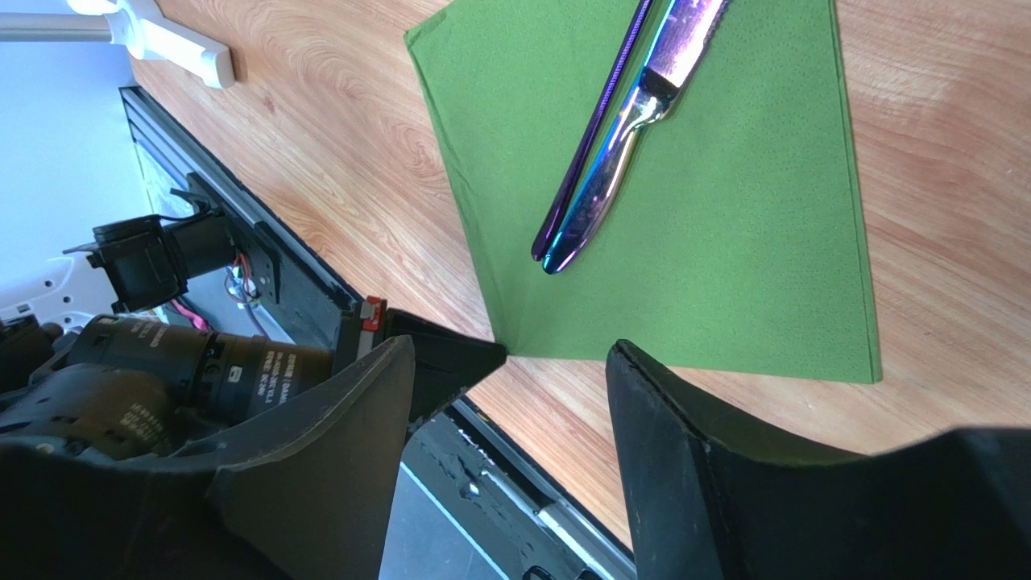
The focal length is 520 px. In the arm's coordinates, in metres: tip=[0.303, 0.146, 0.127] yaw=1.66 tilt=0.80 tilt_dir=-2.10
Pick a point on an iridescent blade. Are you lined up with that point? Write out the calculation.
Iridescent blade: pixel (611, 169)
Where the gripper would land if lowered vertically: (678, 238)
Error right in the picture ≈ -0.033 m
Error up in the picture ≈ 0.026 m
Picture right, in the arm's axes = (cos(yaw), sin(yaw)) = (cos(1.66), sin(1.66)) = (-0.089, 0.996)
Picture up, in the arm's axes = (-sin(yaw), cos(yaw)) = (-0.996, -0.089)
Move = error right · picture right + error up · picture up = -0.033 · (-0.089, 0.996) + 0.026 · (-0.996, -0.089) = (-0.023, -0.035) m
New position = tip + move = (0.303, 0.146) + (-0.023, -0.035) = (0.280, 0.111) m
Length of the move = √((-0.023)² + (-0.035)²) = 0.042 m
Lined up (within 0.02 m)? 0.042 ≥ 0.02, so no
